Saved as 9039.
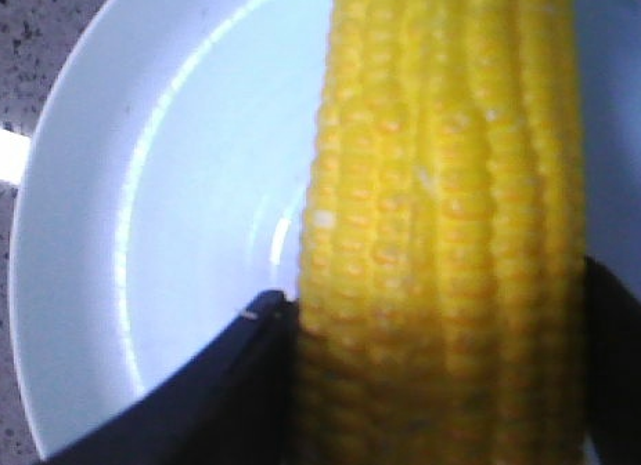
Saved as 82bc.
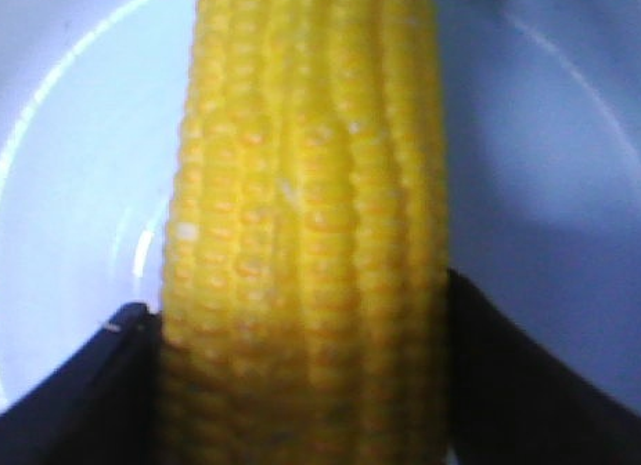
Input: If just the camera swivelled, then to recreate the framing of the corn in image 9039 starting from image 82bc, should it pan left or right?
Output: left
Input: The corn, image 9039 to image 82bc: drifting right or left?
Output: left
